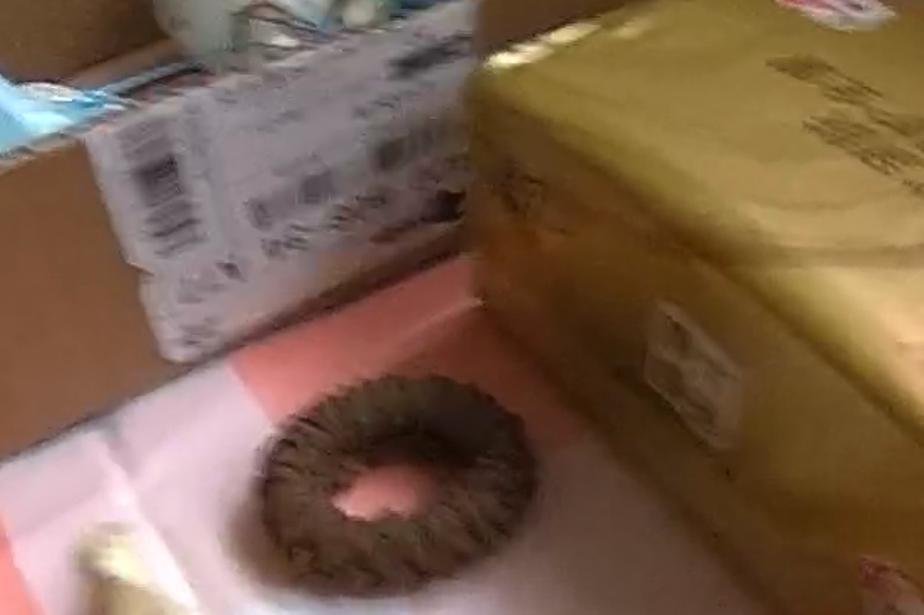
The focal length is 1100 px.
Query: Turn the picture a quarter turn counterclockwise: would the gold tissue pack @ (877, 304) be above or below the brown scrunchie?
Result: above
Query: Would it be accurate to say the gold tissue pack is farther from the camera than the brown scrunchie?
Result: no
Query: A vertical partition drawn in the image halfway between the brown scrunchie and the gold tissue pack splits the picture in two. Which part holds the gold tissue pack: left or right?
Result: right
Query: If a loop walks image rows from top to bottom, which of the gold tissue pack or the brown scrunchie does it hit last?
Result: the brown scrunchie
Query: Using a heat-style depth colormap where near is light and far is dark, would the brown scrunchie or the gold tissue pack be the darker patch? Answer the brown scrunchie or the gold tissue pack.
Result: the brown scrunchie
